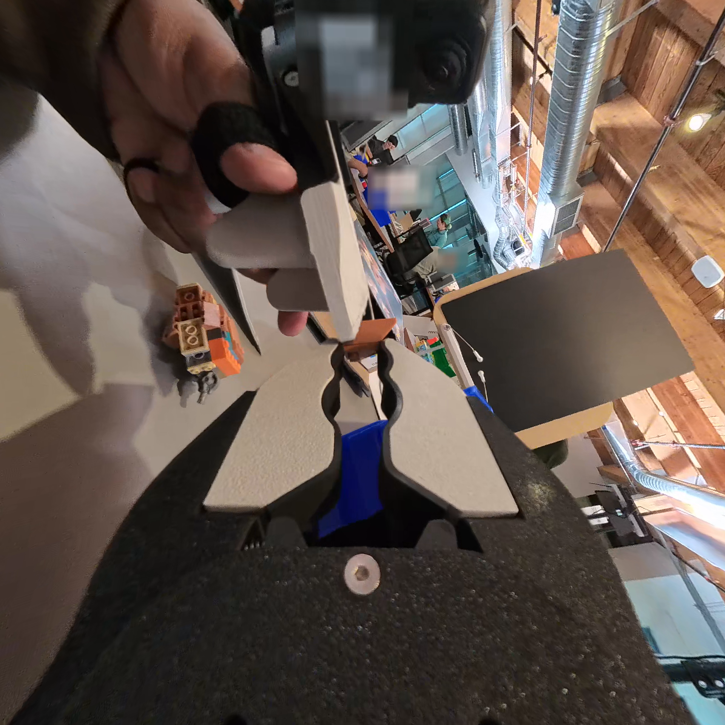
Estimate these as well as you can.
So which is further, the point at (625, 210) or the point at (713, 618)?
point at (713, 618)
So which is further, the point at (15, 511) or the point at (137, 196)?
point at (137, 196)
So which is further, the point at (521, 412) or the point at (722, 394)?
point at (722, 394)
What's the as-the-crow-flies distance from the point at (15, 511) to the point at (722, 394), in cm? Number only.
516.0
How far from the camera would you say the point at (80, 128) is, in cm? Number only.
15.7
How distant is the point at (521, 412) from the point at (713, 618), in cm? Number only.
725.1
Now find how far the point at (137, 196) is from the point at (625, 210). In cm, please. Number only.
416.4
